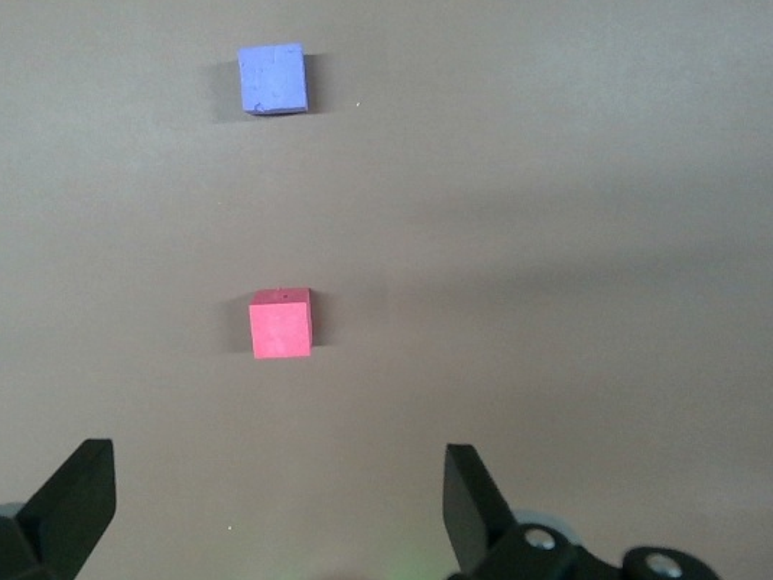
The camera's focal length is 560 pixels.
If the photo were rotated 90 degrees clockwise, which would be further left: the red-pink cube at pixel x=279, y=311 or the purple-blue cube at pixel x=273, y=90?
The red-pink cube

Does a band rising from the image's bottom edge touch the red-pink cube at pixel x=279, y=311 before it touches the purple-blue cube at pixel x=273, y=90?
Yes

